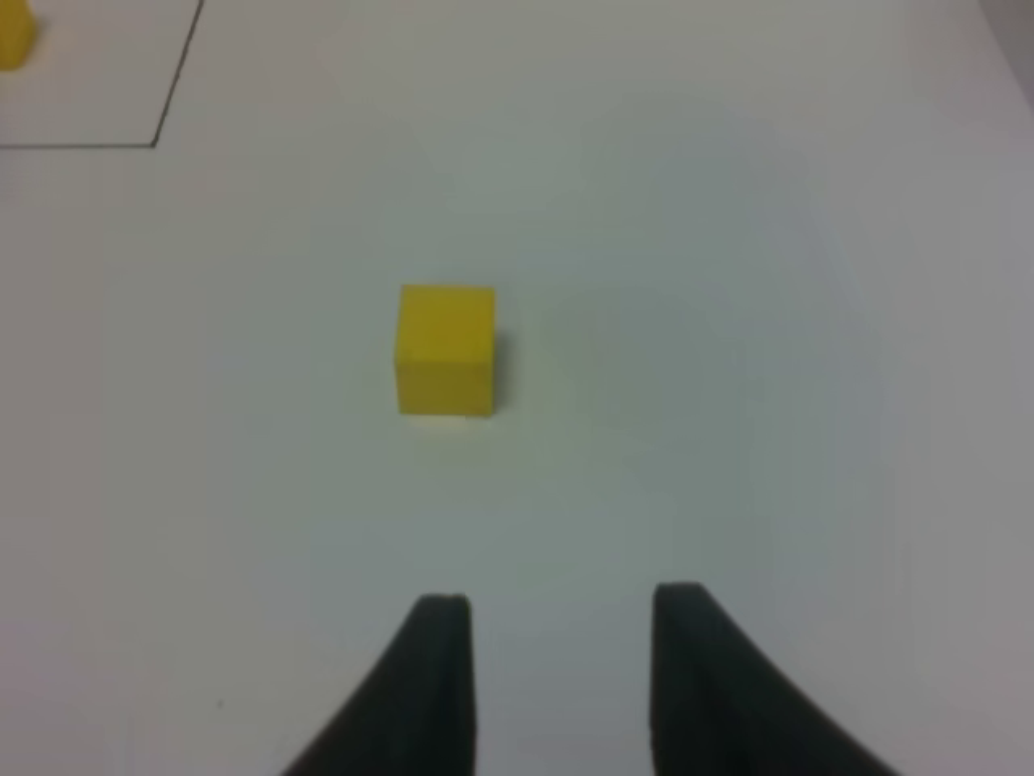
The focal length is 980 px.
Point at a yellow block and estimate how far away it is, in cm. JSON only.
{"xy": [443, 348], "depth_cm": 39.3}
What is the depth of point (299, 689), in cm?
34.7
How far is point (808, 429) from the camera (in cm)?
42.6
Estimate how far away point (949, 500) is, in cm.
40.8
